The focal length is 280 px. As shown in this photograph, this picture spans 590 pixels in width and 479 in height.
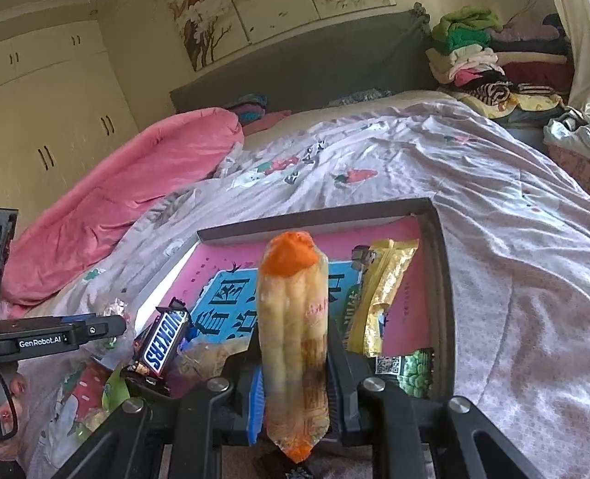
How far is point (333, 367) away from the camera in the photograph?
0.086 meters

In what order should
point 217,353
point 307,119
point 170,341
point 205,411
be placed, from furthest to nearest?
point 307,119, point 170,341, point 217,353, point 205,411

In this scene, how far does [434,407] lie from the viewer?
6.4 cm

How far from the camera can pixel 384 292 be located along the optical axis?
171 millimetres

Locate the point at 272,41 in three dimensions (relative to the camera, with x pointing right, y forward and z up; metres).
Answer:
(-0.186, 1.865, 1.607)

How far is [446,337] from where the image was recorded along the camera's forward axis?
0.136 m

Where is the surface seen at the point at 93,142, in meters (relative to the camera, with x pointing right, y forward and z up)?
(-1.936, 2.103, 0.971)

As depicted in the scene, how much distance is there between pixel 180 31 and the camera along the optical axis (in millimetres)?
1933

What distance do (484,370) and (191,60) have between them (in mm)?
2838

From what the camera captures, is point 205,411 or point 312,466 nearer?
point 205,411

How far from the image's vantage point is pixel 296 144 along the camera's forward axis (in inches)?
28.84

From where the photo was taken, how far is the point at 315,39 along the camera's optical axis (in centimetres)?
167.4

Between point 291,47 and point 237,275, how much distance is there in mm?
2069

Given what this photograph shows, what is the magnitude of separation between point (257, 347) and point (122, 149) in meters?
0.980

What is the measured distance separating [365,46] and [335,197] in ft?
5.865

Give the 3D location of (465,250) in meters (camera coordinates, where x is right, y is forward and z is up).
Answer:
(0.152, 0.220, -0.008)

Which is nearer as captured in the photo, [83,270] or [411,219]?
[411,219]

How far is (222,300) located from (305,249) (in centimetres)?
20.7

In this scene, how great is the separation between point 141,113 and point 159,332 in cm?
313.0

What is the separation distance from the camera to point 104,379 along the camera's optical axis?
0.679 ft

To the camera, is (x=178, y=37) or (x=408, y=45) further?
(x=178, y=37)

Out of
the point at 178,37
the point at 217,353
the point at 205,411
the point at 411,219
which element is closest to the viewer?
the point at 205,411

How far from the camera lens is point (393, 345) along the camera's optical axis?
0.549 ft
